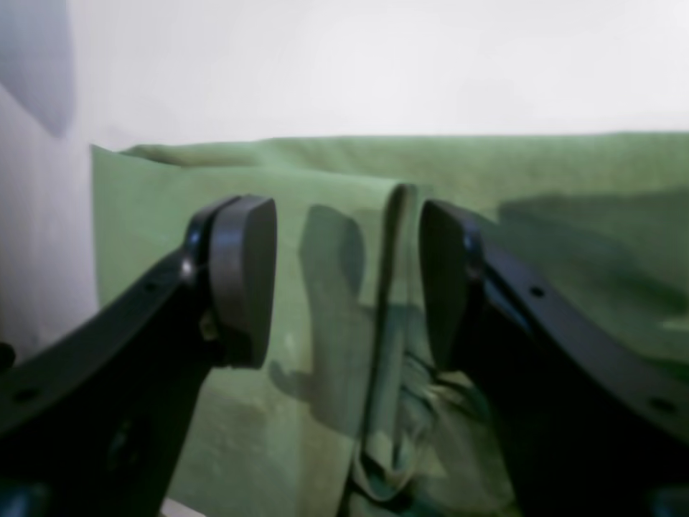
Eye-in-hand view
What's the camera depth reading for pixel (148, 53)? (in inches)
8.1 inches
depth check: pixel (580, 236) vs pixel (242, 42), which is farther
pixel (242, 42)
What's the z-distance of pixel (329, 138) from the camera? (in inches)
5.8 inches
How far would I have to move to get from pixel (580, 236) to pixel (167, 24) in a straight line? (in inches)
8.1 inches
